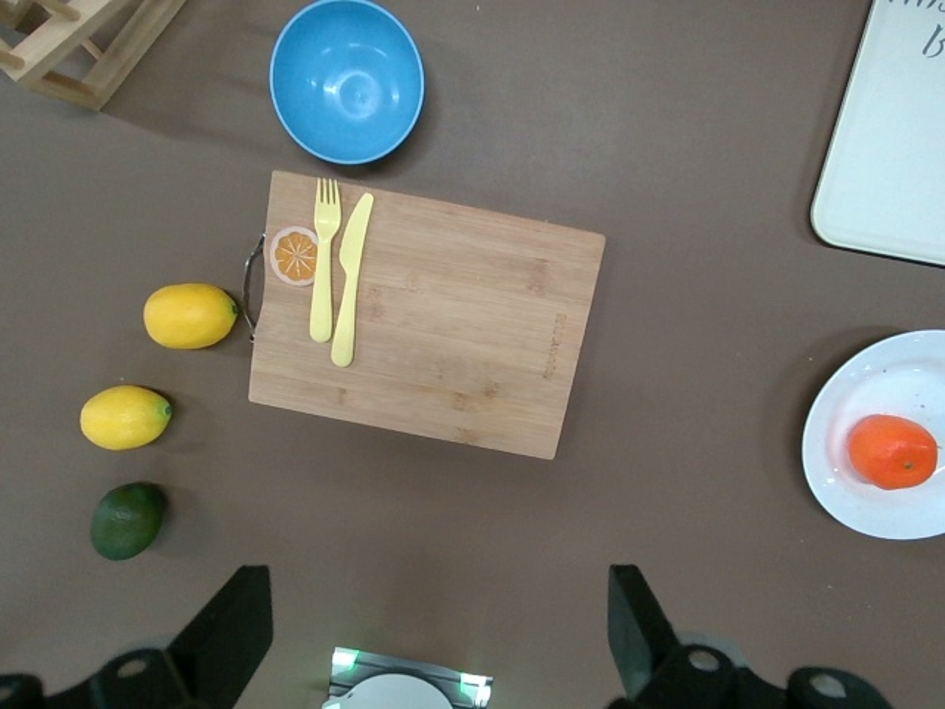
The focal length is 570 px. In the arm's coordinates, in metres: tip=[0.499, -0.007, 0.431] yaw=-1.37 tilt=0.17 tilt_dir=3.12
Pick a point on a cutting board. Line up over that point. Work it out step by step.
Cutting board: pixel (474, 296)
Spot straight below the gripper: (482, 315)
Offset right in the image ≈ -0.008 m
Offset up in the image ≈ 0.020 m
Image right, in the arm's axes = (cos(yaw), sin(yaw)) = (cos(-1.37), sin(-1.37)) = (0.199, -0.980)
Image up, in the arm's axes = (-sin(yaw), cos(yaw)) = (0.980, 0.199)
Move = offset right × image right + offset up × image up = -0.008 × (0.199, -0.980) + 0.020 × (0.980, 0.199) = (0.018, 0.012) m
New position = tip + move = (0.499, -0.007) + (0.018, 0.012) = (0.517, 0.005) m
Length of the move = √(0.018² + 0.012²) = 0.022 m
Lined up to begin with (within 0.02 m)? 0.022 ≥ 0.02, so no
